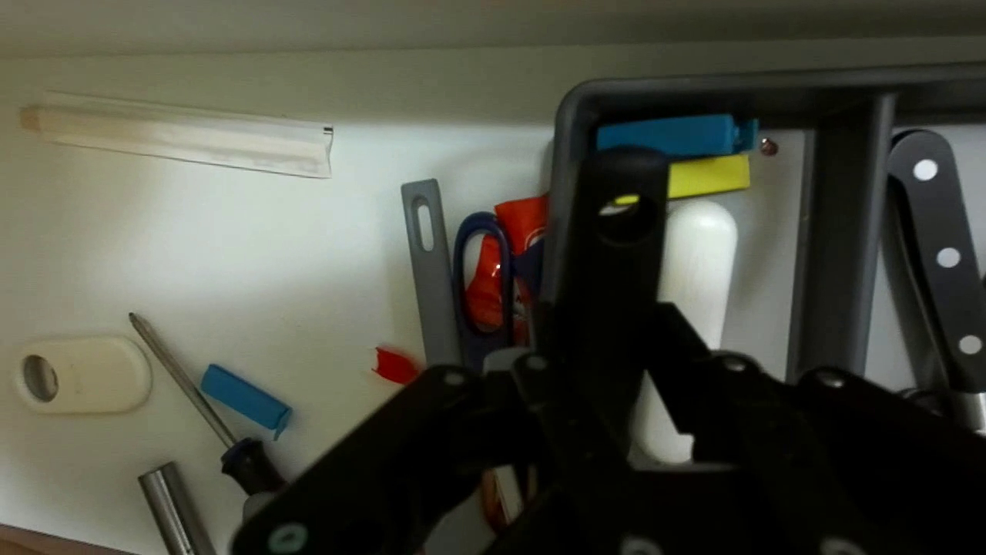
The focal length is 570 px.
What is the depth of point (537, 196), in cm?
27.0
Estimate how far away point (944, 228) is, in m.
0.209
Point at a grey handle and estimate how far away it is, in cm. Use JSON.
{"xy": [419, 193], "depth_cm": 27.3}
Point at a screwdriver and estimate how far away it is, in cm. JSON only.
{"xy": [244, 459], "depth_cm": 32.0}
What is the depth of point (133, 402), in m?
0.351
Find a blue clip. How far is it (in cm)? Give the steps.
Position in the image: (237, 394)
Opposite edges: (206, 371), (285, 425)
Size in the image = sqrt((285 - 206)^2 + (425 - 371)^2) = 96 px
True size ≈ 5.8 cm
Distance = focal length * true size / size in the image = 570 * 5.8 / 96 = 34.4 cm
